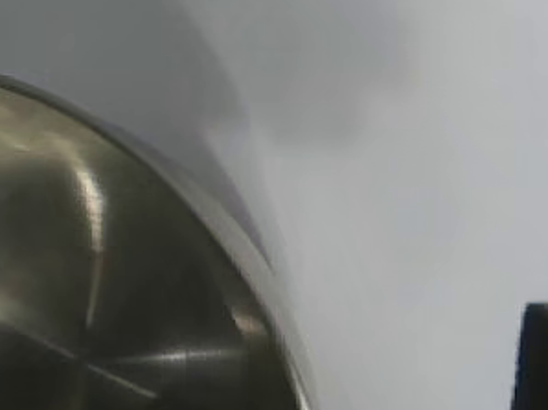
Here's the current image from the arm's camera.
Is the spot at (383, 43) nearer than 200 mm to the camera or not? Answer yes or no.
no

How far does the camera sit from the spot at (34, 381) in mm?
295 mm

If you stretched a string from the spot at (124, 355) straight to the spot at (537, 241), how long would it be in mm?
126 mm

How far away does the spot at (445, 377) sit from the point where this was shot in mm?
283 mm

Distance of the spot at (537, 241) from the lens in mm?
274 mm

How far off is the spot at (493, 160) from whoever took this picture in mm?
275 mm

